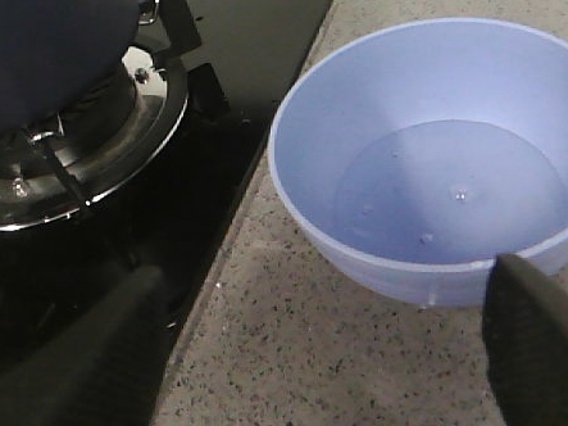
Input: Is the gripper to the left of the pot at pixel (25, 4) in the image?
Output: no
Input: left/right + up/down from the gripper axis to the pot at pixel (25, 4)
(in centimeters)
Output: left: 13.6 centimeters, up: 2.5 centimeters
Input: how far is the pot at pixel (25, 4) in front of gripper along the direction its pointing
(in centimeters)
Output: 19.6 centimeters
